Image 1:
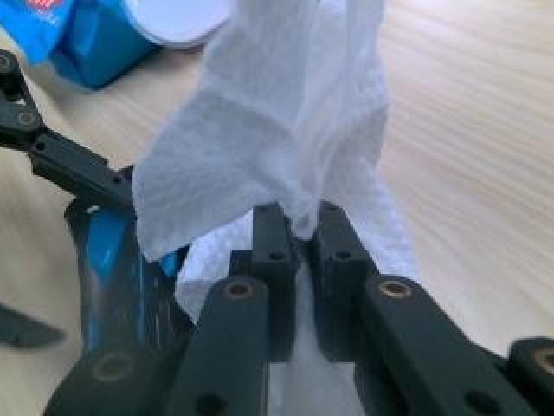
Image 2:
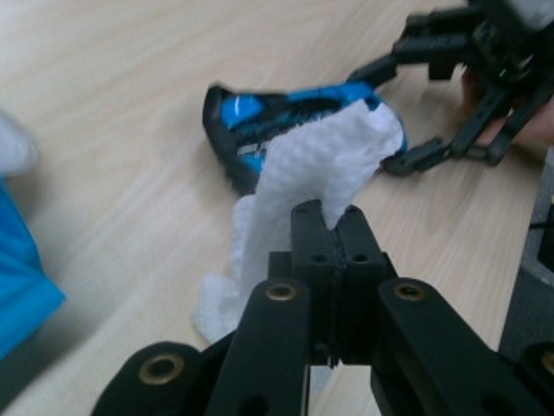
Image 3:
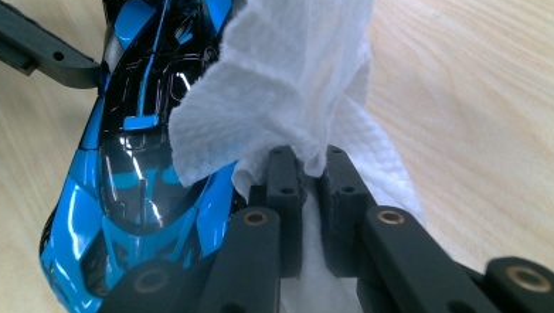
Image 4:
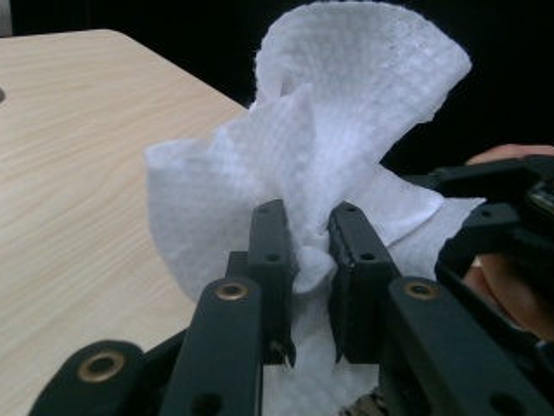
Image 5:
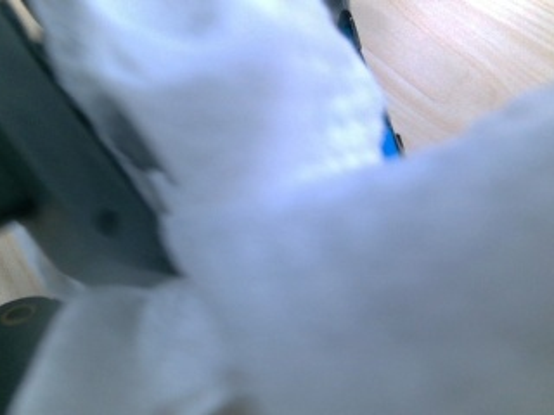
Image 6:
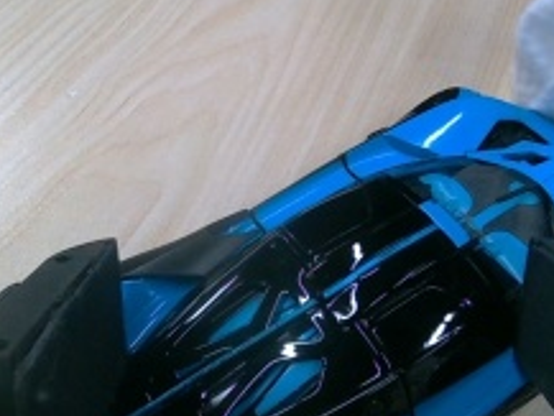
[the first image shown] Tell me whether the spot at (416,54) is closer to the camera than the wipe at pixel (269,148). no
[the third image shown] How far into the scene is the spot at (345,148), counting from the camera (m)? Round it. From the lens, the spot at (345,148) is about 0.10 m away.
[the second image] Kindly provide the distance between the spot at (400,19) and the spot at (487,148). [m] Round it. The vector from the spot at (400,19) to the spot at (487,148) has a length of 0.21 m.
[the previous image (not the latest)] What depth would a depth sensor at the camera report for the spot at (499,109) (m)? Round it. The depth at the spot at (499,109) is 0.14 m.
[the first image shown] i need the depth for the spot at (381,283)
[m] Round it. Measured from the camera, the spot at (381,283) is 0.07 m away.
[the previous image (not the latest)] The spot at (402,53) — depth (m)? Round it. The spot at (402,53) has a depth from the camera of 0.16 m.
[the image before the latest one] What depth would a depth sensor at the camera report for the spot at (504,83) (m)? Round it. Seen from the camera, the spot at (504,83) lies at a depth of 0.15 m.
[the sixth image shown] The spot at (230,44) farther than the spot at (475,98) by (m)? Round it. The additional distance from the camera to the spot at (230,44), beyond the spot at (475,98), is 0.06 m.
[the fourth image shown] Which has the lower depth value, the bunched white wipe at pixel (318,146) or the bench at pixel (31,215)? Of the bunched white wipe at pixel (318,146) and the bench at pixel (31,215), nearest the camera position is the bunched white wipe.
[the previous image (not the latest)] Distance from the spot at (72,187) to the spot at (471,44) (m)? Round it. distance from the spot at (471,44) to the spot at (72,187) is roughly 0.17 m
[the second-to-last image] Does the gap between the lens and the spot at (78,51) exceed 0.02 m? yes
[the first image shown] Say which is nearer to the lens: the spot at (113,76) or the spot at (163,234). When the spot at (113,76) and the spot at (163,234) are compared by distance to the camera, the closer is the spot at (163,234).
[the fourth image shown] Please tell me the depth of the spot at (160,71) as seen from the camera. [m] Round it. The z-distance from the camera to the spot at (160,71) is 0.49 m.
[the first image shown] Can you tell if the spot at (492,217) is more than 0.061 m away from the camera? yes
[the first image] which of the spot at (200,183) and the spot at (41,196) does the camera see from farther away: Out of the spot at (200,183) and the spot at (41,196), the one further from the camera is the spot at (41,196).
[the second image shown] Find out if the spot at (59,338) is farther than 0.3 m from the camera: no
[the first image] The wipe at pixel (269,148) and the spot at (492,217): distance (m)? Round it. The estimated distance from the spot at (492,217) to the wipe at pixel (269,148) is 0.09 m.
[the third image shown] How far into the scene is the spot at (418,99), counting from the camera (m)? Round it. The depth at the spot at (418,99) is 0.12 m.
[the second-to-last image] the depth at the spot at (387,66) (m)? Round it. Seen from the camera, the spot at (387,66) lies at a depth of 0.15 m.
